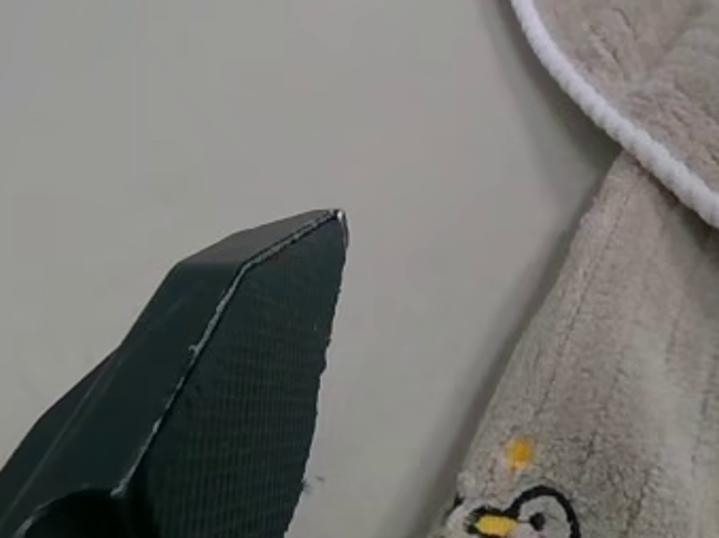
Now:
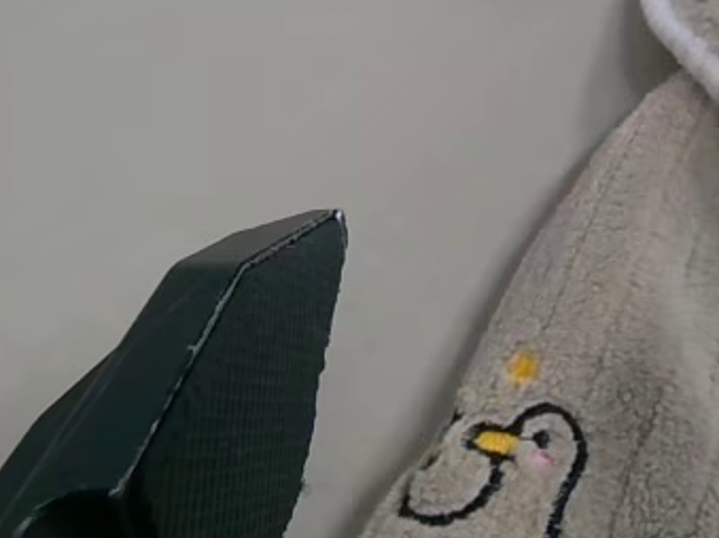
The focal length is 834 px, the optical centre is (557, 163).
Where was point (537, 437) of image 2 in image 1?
[533, 520]
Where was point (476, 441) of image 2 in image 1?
[476, 525]
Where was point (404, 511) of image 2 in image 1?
out of view
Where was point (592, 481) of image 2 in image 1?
out of view
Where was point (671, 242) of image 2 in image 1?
[652, 329]
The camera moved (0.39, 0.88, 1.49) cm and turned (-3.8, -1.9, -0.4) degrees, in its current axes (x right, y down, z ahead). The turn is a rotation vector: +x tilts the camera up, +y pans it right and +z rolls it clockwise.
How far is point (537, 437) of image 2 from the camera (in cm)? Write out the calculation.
Match in image 1: (533, 520)
Lens distortion: small
Without the rotation = (533, 520) rotated by (3.8, 1.9, 0.4) degrees = (559, 456)
Disparity in x = 559 - 537 = 22 px
Pixels from centre = 559 - 557 = 2 px
Depth = (focal length * move right - pixels from centre * move ahead) / disparity = (834 * 0.39 - 2 * 1.49) / 22 = (325.26 - 2.98) / 22 = 322.28 / 22 = 14.6 cm
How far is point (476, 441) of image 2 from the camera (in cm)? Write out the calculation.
Match in image 1: (476, 525)
Lens distortion: small
Without the rotation = (476, 525) rotated by (3.8, 1.9, 0.4) degrees = (503, 460)
Disparity in x = 503 - 476 = 27 px
Pixels from centre = 503 - 557 = -54 px
Depth = (focal length * move right - pixels from centre * move ahead) / disparity = (834 * 0.39 - (-54) * 1.49) / 27 = (325.26 - (-80.46)) / 27 = 405.72 / 27 = 15.0 cm
